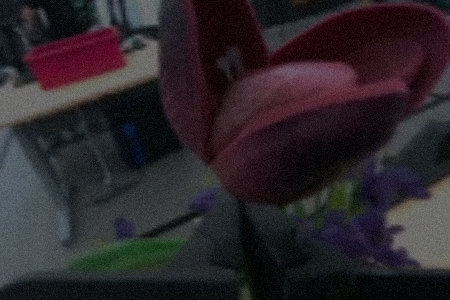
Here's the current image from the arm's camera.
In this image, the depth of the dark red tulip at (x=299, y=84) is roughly 70 millimetres.
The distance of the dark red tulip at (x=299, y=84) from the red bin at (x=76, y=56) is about 1922 millimetres.
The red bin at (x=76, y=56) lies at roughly 1756 millimetres from the camera.
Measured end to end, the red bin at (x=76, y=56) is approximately 502 millimetres.
